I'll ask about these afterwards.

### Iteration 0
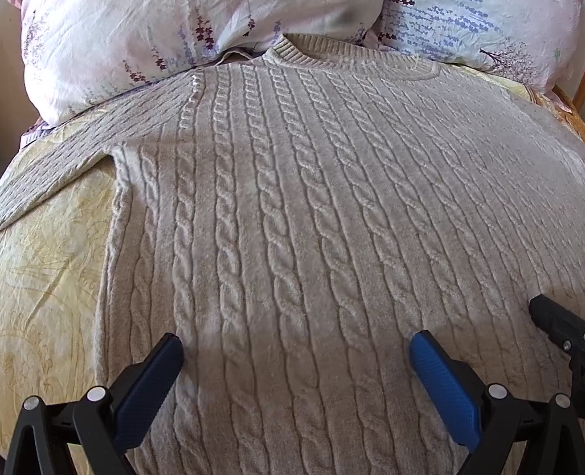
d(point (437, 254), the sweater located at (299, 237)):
2.8in.
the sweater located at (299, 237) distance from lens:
5.3in.

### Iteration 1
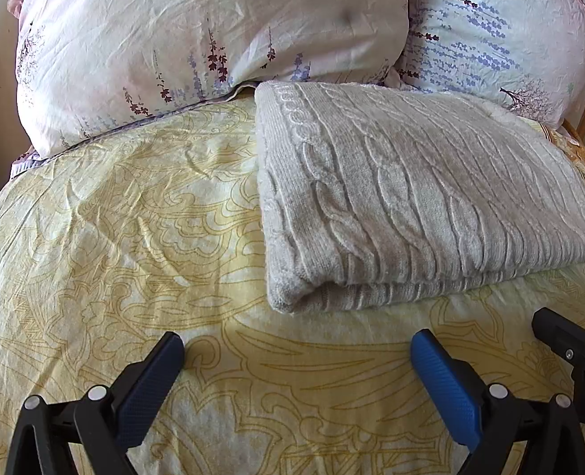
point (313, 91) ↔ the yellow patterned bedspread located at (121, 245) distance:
6.3in.
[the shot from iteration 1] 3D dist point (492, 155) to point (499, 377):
5.1in.
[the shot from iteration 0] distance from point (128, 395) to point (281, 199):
4.7in.
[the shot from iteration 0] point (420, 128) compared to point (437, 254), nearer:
Point (437, 254).
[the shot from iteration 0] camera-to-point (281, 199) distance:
5.9in.
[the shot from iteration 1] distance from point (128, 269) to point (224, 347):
3.0in.
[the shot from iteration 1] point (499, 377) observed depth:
3.6in.
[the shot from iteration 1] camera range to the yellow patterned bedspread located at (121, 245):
5.9in.
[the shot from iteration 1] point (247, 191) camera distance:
6.7in.
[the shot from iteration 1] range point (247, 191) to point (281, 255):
3.1in.
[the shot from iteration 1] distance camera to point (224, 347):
4.3in.
